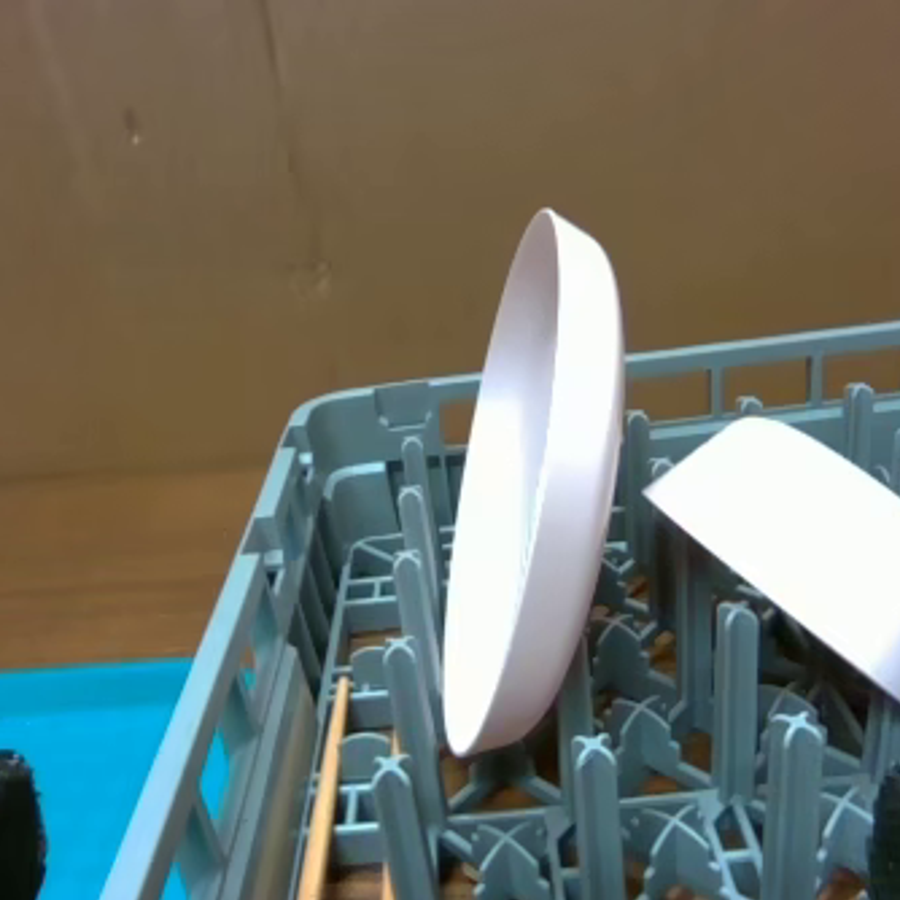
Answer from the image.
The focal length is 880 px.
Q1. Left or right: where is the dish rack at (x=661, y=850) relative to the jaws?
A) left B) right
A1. B)

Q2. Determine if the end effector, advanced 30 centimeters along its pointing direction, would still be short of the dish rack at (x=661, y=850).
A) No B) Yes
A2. A)

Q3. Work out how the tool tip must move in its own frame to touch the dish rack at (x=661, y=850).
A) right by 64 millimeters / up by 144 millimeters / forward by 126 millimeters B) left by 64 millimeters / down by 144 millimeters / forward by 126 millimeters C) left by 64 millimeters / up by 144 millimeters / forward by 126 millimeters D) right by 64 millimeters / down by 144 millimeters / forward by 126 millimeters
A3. D)

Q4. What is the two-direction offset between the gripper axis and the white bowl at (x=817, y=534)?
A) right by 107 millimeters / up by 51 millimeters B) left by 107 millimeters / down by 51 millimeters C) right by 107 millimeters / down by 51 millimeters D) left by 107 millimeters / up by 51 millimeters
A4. C)

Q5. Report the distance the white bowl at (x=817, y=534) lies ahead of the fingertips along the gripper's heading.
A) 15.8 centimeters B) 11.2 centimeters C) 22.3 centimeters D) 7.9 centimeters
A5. A)

